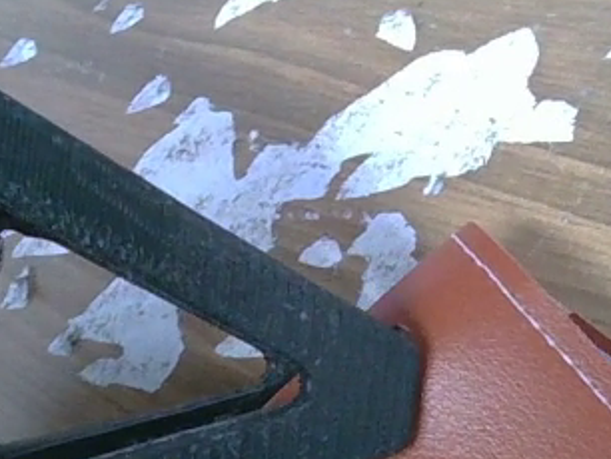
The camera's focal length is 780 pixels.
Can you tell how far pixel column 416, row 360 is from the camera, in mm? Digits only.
97
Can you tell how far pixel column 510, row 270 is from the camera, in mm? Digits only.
104
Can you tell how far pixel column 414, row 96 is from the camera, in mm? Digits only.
146
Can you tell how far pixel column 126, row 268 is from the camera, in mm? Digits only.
81
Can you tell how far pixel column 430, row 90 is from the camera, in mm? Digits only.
145
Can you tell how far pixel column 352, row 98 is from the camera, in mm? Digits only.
152
